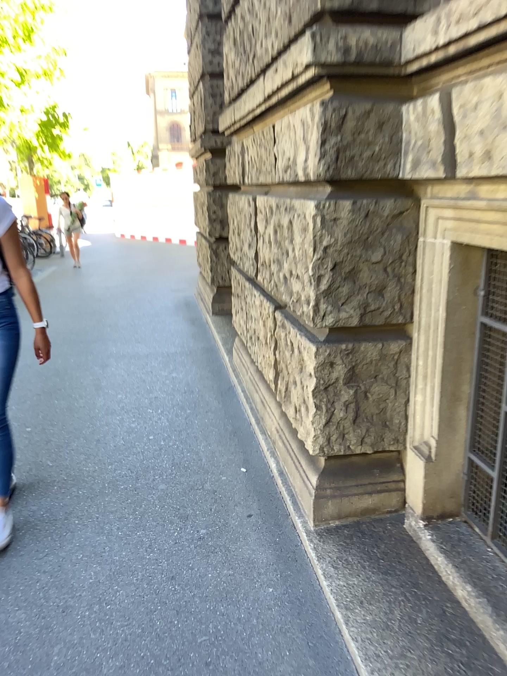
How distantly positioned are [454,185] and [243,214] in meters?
1.79

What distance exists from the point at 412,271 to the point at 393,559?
102 centimetres

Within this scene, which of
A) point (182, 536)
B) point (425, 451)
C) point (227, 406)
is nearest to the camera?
point (425, 451)

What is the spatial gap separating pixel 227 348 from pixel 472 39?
3459 millimetres

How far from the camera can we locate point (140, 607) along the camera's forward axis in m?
1.91

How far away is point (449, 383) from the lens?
1.92 metres

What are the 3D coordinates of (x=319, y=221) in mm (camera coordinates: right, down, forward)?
(221, -388, 1922)

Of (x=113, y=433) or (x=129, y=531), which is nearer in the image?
(x=129, y=531)

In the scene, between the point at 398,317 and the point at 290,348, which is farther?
the point at 290,348

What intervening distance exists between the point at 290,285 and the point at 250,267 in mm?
842

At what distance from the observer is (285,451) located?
8.49 feet

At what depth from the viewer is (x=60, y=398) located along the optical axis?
3.90m

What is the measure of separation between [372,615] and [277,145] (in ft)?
5.92

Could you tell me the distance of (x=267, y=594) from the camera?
1931mm

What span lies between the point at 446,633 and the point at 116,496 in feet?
5.06

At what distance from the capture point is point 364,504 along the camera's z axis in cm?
223

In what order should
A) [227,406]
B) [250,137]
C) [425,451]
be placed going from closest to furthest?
[425,451], [250,137], [227,406]

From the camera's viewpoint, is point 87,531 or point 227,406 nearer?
point 87,531

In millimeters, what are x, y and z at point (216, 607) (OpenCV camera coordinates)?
(-127, 904, 1885)

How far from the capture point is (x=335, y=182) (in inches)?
77.0

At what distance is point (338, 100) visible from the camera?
187cm

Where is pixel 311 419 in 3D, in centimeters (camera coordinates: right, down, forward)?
(22, 32, 215)

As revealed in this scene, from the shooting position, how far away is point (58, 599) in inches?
77.9
